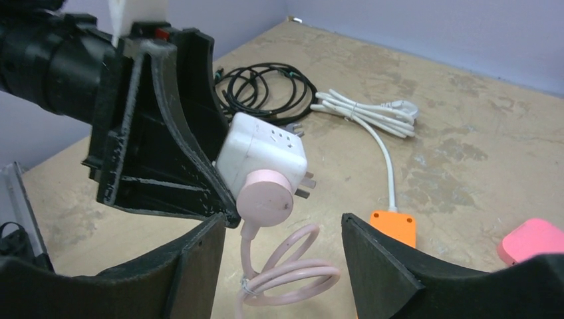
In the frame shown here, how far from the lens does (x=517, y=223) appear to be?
331 mm

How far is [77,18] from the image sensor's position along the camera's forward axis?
0.567ft

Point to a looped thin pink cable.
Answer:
[286,266]

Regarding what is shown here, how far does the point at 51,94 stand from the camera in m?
0.17

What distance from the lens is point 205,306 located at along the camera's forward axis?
0.345ft

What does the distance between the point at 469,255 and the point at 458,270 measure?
306 mm

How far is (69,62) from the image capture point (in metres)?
0.16

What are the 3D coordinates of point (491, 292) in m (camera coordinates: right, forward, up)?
(0.031, 0.044, -0.020)

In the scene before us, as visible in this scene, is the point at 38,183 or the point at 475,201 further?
the point at 38,183

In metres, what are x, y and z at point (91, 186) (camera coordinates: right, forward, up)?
(-0.332, 0.485, -0.039)

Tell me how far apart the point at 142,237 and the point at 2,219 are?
0.877 feet

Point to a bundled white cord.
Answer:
[362, 107]

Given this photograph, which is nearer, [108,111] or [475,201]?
[108,111]

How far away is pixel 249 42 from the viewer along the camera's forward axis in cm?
74.5

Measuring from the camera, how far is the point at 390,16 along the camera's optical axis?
60.9cm

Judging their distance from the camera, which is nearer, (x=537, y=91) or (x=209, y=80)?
(x=209, y=80)

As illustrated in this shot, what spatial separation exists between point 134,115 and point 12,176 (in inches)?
22.94

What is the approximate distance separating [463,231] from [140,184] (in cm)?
34.4

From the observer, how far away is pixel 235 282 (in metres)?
0.34
